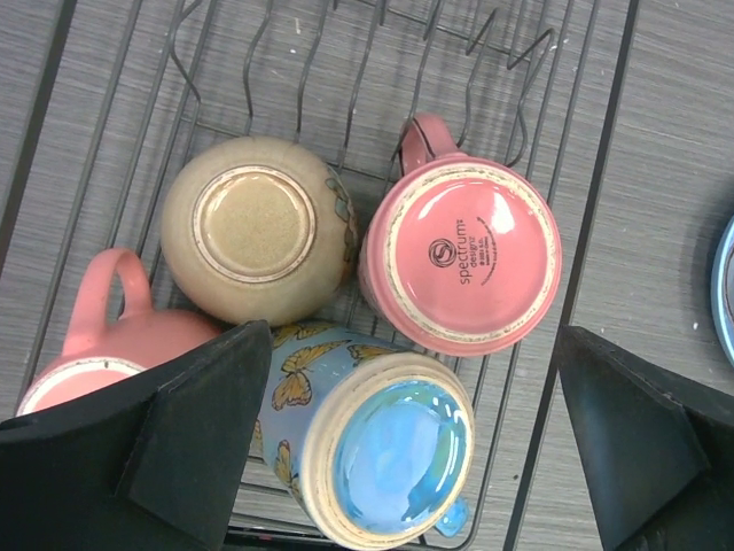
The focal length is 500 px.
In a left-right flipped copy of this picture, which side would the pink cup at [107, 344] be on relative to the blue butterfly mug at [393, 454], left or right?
Right
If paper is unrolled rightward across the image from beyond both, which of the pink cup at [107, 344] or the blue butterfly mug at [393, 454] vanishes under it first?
The pink cup
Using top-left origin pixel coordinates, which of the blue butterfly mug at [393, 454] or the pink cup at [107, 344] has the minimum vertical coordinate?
The pink cup
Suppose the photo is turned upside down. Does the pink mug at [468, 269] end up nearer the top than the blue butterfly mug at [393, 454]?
No
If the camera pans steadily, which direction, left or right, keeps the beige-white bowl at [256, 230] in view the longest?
Left
